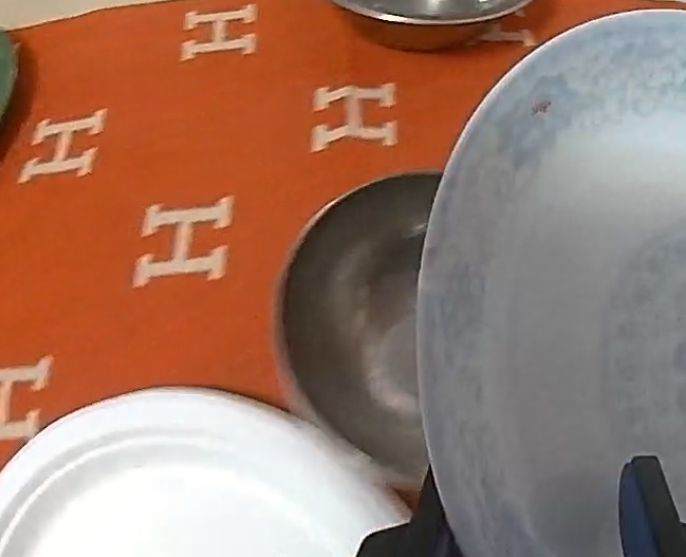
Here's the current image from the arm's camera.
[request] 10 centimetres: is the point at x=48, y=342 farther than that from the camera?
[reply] Yes.
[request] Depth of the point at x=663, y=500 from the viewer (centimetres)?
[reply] 9.2 centimetres.
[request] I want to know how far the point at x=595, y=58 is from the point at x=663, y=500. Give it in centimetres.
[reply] 10.2 centimetres.
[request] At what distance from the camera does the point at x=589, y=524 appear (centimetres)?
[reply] 11.8 centimetres.
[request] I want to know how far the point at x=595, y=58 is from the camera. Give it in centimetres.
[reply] 14.0 centimetres.
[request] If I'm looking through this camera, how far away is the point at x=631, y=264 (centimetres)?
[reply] 14.2 centimetres.
